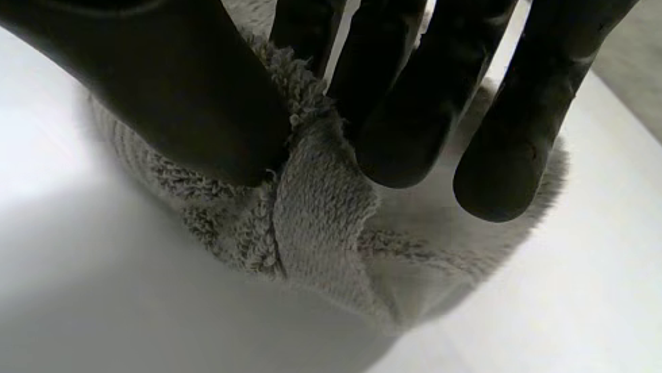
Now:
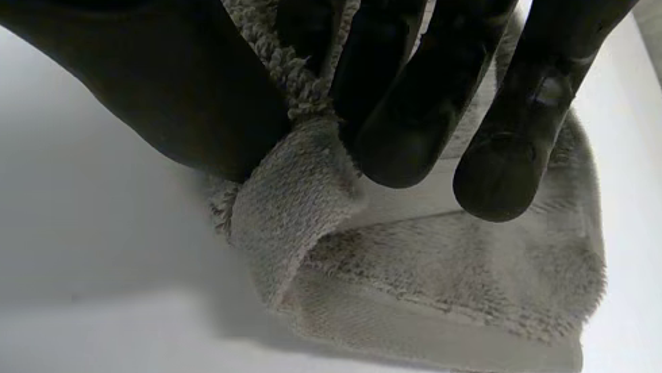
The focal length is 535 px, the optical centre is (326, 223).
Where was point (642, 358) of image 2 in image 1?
[616, 242]
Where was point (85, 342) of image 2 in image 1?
[160, 347]
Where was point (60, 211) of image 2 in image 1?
[100, 257]
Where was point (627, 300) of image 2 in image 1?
[585, 200]
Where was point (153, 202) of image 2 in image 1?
[168, 229]
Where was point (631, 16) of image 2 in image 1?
out of view
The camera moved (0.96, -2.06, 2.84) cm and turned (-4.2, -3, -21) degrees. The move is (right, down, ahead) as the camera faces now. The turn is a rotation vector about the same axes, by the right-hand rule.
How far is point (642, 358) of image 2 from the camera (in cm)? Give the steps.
In image 1: (616, 242)
Lens distortion: small
With the camera's turn undone = (616, 242) rotated by (4.2, 3, 21) degrees = (631, 314)
Parallax in y = 314 - 358 = -44 px
Pixels from centre = 314 - 223 = 91 px
Depth = (focal length · move down - pixels from centre · move ahead) / parallax = (535 · (-2.06) - 91 · 2.84) / (-44) = (-1102.1 - 258.44) / (-44) = -1360.54 / (-44) = 30.9 cm
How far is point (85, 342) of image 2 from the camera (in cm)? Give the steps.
In image 1: (160, 347)
Lens distortion: small
With the camera's turn undone = (160, 347) rotated by (4.2, 3, 21) degrees = (166, 245)
Parallax in y = 245 - 342 = -97 px
Pixels from centre = 245 - 223 = 22 px
Depth = (focal length · move down - pixels from centre · move ahead) / parallax = (535 · (-2.06) - 22 · 2.84) / (-97) = (-1102.1 - 62.48) / (-97) = -1164.58 / (-97) = 12.0 cm
